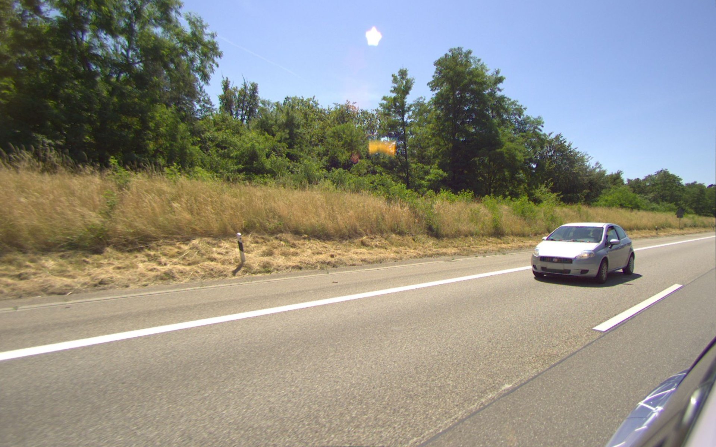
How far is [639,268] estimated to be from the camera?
11.3 meters

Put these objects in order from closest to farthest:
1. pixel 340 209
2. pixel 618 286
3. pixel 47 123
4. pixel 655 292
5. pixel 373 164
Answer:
1. pixel 655 292
2. pixel 618 286
3. pixel 340 209
4. pixel 47 123
5. pixel 373 164

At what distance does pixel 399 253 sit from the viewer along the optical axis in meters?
14.3

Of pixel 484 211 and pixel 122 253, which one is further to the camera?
pixel 484 211

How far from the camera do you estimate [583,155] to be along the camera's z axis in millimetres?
74535

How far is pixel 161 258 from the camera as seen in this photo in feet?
31.3

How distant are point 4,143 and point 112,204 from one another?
40.0ft

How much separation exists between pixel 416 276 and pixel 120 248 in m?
7.70

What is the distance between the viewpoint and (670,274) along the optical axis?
10.1 meters

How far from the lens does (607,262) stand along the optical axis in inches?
357

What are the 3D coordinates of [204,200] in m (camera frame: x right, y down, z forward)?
(-4.85, -0.59, 12.07)

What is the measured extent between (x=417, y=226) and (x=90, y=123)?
18.1 metres

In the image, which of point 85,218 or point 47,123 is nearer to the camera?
point 85,218

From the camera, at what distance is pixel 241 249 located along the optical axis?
36.6 feet

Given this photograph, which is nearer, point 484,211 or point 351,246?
point 351,246

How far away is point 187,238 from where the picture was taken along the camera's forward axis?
1067cm

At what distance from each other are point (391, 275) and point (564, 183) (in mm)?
74268

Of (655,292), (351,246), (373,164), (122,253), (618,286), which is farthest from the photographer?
(373,164)

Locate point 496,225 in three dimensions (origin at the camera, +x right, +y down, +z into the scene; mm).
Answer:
(8746, 401, 22564)

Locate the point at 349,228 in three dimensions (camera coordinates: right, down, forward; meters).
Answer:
(-0.14, 0.38, 15.28)

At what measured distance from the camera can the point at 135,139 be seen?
71.6ft

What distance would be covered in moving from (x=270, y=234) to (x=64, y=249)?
18.1 feet

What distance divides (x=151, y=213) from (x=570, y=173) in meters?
81.9
